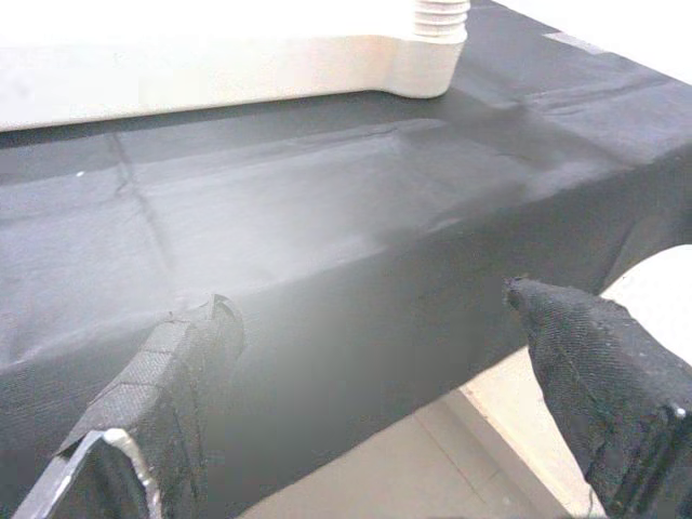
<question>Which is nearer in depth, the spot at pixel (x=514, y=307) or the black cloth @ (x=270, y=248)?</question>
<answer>Of the spot at pixel (x=514, y=307) and the black cloth @ (x=270, y=248), the shallower in depth is the spot at pixel (x=514, y=307).</answer>
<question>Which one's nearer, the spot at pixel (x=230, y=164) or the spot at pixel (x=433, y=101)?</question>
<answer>Between the spot at pixel (x=433, y=101) and the spot at pixel (x=230, y=164), the nearer to the camera turns out to be the spot at pixel (x=230, y=164).</answer>
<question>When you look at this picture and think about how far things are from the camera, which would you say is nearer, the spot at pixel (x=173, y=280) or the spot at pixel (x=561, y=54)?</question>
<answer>For the spot at pixel (x=173, y=280) versus the spot at pixel (x=561, y=54), closer to the camera is the spot at pixel (x=173, y=280).</answer>
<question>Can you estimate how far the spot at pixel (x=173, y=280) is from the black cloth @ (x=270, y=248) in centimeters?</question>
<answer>The real-world distance between the black cloth @ (x=270, y=248) and the spot at pixel (x=173, y=280) is approximately 3.6 cm.</answer>
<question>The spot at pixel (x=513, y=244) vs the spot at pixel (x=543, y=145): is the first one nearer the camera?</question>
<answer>yes</answer>
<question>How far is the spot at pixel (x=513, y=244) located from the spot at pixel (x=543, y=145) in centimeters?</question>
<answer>In the real scene, the spot at pixel (x=513, y=244) and the spot at pixel (x=543, y=145) are separated by 7.8 cm, point to point.</answer>
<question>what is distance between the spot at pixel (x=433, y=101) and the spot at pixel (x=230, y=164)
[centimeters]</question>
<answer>From the spot at pixel (x=433, y=101) to the spot at pixel (x=230, y=164) it is 14.6 cm.</answer>
